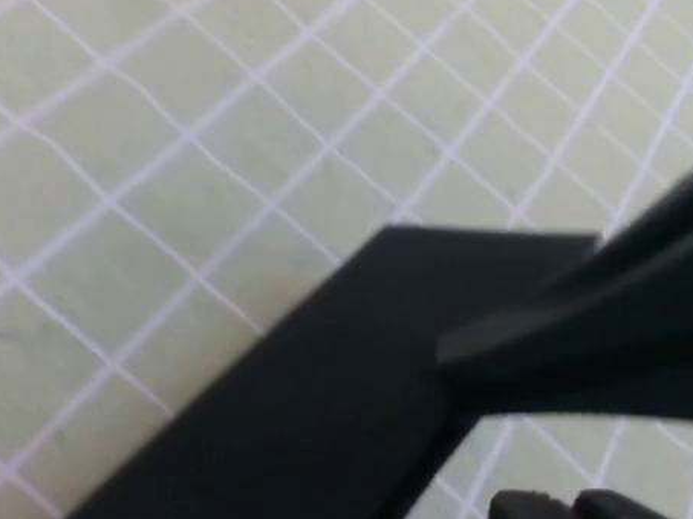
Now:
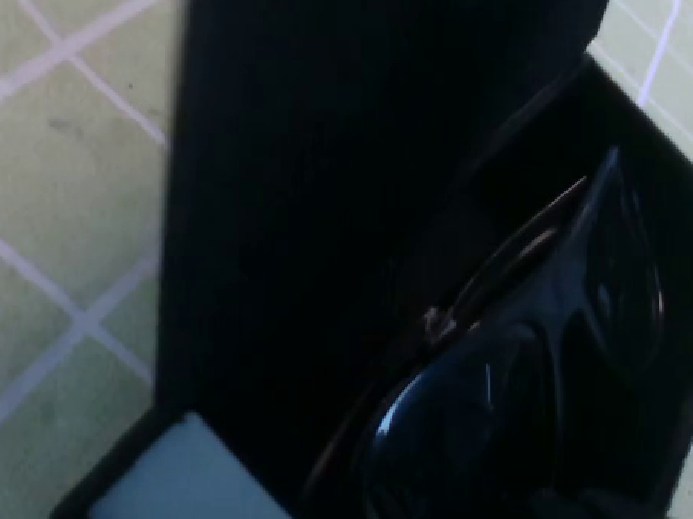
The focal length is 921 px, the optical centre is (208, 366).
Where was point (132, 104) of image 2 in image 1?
[56, 309]
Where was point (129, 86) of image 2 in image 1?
[55, 295]
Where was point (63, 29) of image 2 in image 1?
[10, 260]
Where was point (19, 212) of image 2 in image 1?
out of view
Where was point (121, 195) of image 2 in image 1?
[42, 380]
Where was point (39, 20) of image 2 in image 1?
out of view
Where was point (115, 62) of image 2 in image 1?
[46, 278]
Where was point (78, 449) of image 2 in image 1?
out of view
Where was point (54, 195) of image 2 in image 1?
out of view
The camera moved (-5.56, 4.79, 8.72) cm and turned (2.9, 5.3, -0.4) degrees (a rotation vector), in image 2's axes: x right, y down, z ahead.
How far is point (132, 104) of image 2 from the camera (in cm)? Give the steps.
Match in image 1: (56, 309)
Lens distortion: small
Corrected for the turn = (56, 309) rotated by (-2.9, -5.3, 0.4) degrees = (-33, 354)
Parallax in y = 354 - 104 = 250 px
Pixels from centre = 354 - 366 = -12 px
Depth = (focal length * move down - pixels from centre * move ahead) / parallax = (921 * 4.79 - (-12) * 8.72) / 250 = (4411.59 - (-104.64)) / 250 = 4516.23 / 250 = 18.1 cm
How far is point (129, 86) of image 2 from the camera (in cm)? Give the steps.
Match in image 1: (55, 295)
Lens distortion: small
Corrected for the turn = (55, 295) rotated by (-2.9, -5.3, 0.4) degrees = (-33, 339)
Parallax in y = 339 - 86 = 253 px
Pixels from centre = 339 - 366 = -27 px
Depth = (focal length * move down - pixels from centre * move ahead) / parallax = (921 * 4.79 - (-27) * 8.72) / 253 = (4411.59 - (-235.44)) / 253 = 4647.03 / 253 = 18.4 cm
